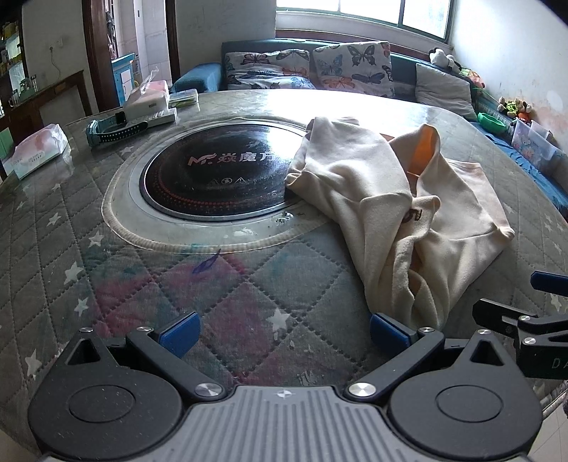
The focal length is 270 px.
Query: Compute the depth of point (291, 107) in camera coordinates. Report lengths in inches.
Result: 17.8
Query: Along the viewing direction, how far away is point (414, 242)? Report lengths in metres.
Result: 0.160
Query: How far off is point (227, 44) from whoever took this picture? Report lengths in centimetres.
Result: 149.0
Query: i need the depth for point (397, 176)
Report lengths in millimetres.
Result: 206
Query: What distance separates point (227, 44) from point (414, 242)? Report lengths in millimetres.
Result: 2099
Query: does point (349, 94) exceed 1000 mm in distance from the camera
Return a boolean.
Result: False
